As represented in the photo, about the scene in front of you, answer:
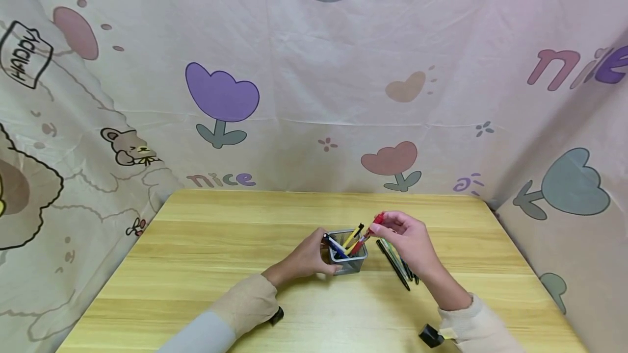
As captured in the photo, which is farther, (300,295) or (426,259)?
(300,295)

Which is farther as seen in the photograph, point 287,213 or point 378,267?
point 287,213

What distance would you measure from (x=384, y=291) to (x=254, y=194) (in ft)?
1.548

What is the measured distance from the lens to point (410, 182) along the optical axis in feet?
2.295

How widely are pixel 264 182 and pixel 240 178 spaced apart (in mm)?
73

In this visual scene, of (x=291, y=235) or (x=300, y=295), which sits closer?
(x=300, y=295)

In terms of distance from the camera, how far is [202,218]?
0.646m

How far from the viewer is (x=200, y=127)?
53.7 centimetres

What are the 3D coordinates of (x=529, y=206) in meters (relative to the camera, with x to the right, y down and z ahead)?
(0.517, 0.086, 0.561)

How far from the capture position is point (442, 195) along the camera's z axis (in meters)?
0.744

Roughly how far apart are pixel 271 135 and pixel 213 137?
14.5 centimetres

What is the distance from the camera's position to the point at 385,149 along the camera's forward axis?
0.592 metres

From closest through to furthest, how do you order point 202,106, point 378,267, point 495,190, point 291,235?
point 202,106 → point 378,267 → point 291,235 → point 495,190

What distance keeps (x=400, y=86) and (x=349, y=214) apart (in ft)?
1.316

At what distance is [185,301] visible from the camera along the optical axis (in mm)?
483

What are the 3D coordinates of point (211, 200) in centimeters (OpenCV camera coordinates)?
(-33.7, 8.6, 70.3)

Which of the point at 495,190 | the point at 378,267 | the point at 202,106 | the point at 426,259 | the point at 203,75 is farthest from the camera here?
the point at 495,190

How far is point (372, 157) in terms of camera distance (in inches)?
24.22

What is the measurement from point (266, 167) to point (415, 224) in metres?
0.423

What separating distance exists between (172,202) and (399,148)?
682mm

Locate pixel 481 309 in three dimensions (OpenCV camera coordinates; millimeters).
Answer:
(242, 224, 341)

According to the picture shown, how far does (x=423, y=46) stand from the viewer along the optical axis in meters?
0.398

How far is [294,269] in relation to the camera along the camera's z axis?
0.463m
